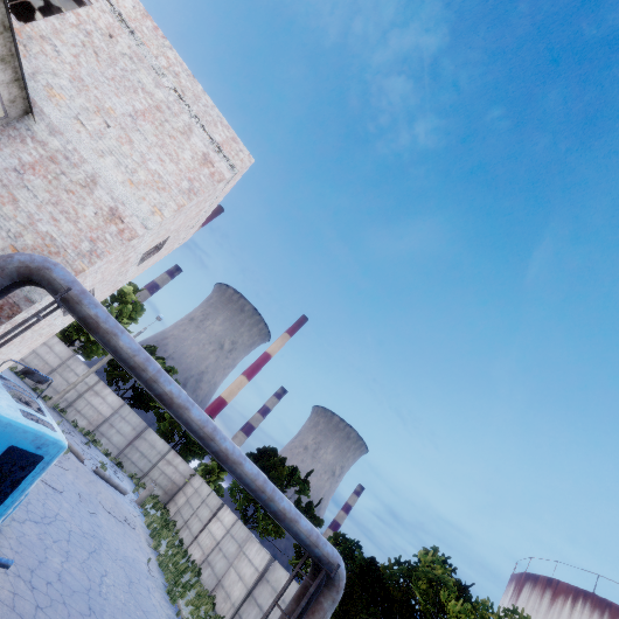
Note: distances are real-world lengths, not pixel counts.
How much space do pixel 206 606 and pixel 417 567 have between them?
1054 cm

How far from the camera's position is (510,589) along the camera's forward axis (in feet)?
242

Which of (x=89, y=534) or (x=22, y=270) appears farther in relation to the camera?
(x=89, y=534)

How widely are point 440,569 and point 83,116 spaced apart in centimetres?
2079

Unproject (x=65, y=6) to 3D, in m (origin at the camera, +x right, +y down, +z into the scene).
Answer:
(-8.15, -10.16, 12.69)

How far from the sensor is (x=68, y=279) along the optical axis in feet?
27.0

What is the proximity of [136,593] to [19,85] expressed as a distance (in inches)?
643

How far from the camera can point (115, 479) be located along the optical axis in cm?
2639

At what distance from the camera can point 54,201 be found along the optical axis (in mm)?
10116

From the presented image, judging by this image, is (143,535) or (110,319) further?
(143,535)

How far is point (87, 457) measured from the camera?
25028mm

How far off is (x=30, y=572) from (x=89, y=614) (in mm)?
1996

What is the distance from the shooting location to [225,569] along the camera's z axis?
71.2ft

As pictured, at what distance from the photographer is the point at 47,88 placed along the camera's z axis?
10.3 meters

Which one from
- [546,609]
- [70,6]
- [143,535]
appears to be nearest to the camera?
[70,6]

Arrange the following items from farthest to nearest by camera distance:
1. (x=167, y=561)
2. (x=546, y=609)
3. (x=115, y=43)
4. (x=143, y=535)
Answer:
(x=546, y=609)
(x=143, y=535)
(x=167, y=561)
(x=115, y=43)

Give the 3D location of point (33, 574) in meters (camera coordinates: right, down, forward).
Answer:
(-7.07, 6.78, 9.63)

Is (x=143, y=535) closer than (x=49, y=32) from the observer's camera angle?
No

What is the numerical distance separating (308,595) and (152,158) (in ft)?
44.3

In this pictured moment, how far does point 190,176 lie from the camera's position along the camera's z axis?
12046 millimetres

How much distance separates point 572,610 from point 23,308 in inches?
3365

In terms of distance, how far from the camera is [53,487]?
50.4ft

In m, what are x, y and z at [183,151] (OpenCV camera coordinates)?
(-4.00, -5.06, 12.02)
